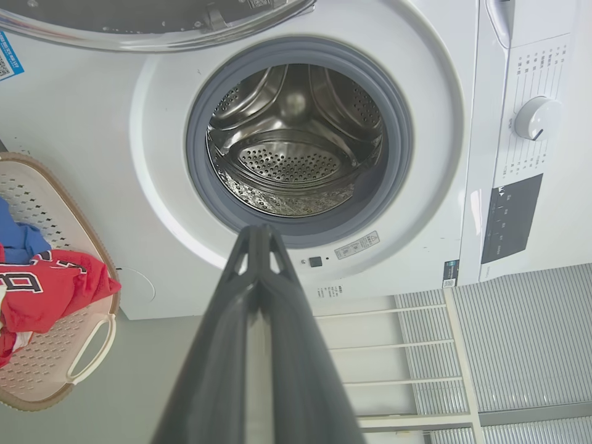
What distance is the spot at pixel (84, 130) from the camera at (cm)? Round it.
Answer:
The distance from the camera to the spot at pixel (84, 130) is 43 centimetres.
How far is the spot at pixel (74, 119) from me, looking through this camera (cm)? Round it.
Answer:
From the viewpoint of this photo, the spot at pixel (74, 119) is 42 centimetres away.
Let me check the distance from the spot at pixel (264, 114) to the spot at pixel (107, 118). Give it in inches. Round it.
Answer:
The Euclidean distance from the spot at pixel (264, 114) to the spot at pixel (107, 118) measures 9 inches.
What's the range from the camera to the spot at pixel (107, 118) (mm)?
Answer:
Relative to the camera, the spot at pixel (107, 118) sits at a depth of 416 millimetres.
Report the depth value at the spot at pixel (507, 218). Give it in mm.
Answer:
The spot at pixel (507, 218) appears at a camera distance of 512 millimetres.
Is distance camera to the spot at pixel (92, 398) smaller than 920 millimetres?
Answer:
yes
